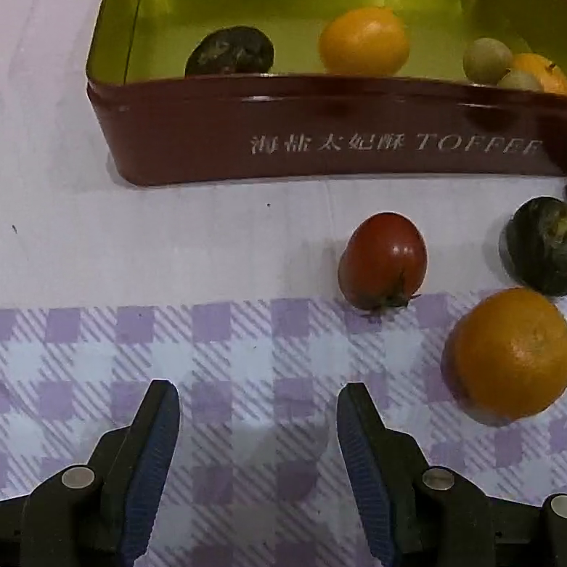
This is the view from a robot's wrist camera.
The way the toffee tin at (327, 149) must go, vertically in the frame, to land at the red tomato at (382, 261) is down.
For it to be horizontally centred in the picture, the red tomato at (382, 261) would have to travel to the left.
